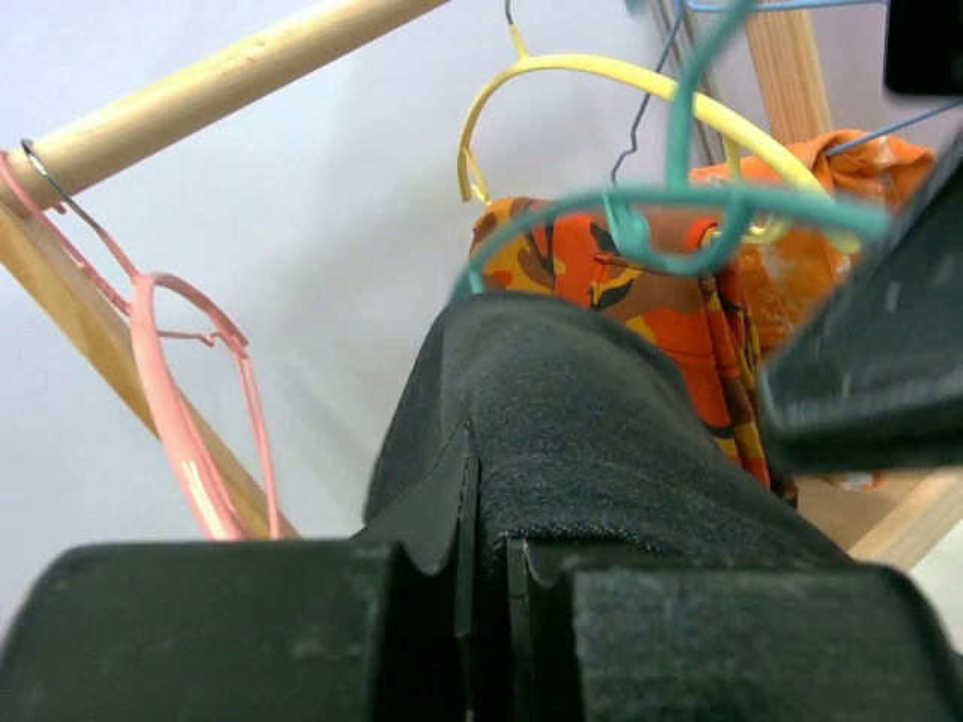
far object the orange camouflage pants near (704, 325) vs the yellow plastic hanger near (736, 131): The orange camouflage pants
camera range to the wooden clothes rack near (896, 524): 48.3 cm
